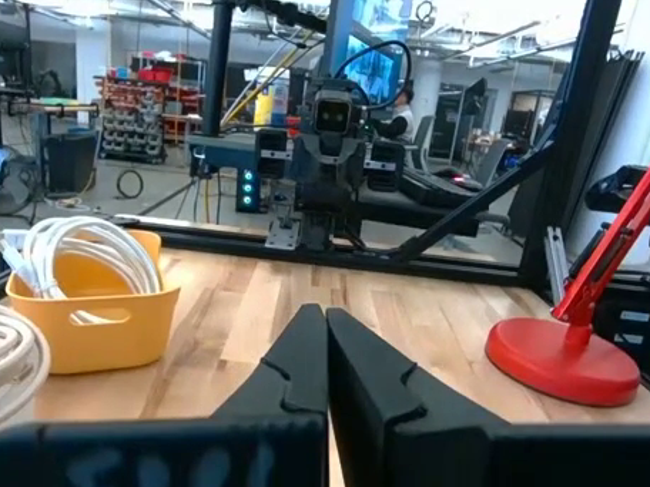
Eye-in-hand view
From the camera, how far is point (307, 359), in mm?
Roughly 77mm.

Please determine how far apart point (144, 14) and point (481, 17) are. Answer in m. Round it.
Roughly 3.05m.

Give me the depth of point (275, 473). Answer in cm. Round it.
Roughly 4cm.

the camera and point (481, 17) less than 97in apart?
No.

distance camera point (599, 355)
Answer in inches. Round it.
Roughly 21in.

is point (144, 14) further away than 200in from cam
No.

